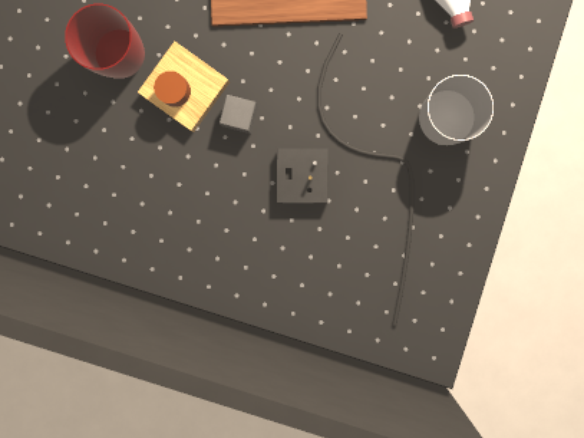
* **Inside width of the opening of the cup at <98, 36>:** 3.2 in
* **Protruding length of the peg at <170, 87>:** 1.4 in
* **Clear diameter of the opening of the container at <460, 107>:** 3.2 in
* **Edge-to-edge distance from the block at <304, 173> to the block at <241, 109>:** 1.8 in
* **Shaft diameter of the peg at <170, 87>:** 1.7 in
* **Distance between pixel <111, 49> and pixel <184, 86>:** 5.6 in
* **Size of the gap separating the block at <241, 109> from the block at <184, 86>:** 0.5 in
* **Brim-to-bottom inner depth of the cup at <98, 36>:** 4.2 in
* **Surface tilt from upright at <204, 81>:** 90 deg
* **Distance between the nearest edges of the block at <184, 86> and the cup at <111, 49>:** 0.8 in
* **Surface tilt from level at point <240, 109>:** 0 deg
